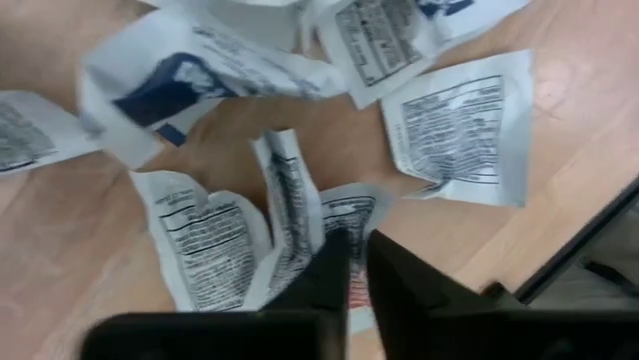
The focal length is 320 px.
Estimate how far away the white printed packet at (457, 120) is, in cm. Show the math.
True size ≈ 4.0 cm
Opposite edges: (457, 65), (457, 199)
Apparent size = 199 − 65 = 134 px
Distance from the camera = focal length × true size ÷ apparent size = 320 × 4.0 ÷ 134 = 9.6 cm
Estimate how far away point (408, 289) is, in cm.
6.4
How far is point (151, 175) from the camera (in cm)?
7.8
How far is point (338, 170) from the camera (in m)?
0.09
